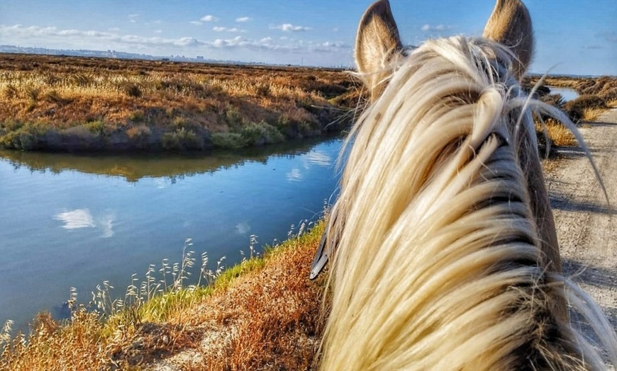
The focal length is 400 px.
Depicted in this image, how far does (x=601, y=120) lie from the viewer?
17188mm

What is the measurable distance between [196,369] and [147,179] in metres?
8.58

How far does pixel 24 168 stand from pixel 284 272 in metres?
9.74

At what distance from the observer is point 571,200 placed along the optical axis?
6.77 m

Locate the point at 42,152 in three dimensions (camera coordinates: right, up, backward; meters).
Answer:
(-8.04, 1.00, -12.14)

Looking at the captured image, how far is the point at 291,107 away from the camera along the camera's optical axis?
69.6 feet

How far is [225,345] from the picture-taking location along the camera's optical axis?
2.98 m

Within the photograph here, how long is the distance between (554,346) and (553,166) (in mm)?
9911

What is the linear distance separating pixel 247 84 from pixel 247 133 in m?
11.6

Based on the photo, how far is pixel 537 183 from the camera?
0.84m

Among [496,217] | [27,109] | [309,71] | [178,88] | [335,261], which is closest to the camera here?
[496,217]

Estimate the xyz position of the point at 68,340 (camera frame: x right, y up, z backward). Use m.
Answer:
(-1.77, -1.15, -2.96)

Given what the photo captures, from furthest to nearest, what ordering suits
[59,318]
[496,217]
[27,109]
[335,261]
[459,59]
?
[27,109], [59,318], [335,261], [459,59], [496,217]

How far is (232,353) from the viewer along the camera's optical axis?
9.30ft

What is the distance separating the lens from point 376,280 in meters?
0.70

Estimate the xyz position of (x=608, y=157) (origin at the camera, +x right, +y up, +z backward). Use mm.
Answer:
(7520, 701, -10070)

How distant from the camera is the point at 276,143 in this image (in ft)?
55.3

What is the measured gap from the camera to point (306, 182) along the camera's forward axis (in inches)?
440

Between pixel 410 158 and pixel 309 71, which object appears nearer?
pixel 410 158

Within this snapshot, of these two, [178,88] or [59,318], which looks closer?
[59,318]

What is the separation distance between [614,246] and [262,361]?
186 inches

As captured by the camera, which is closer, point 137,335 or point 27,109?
point 137,335

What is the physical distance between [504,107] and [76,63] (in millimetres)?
56491
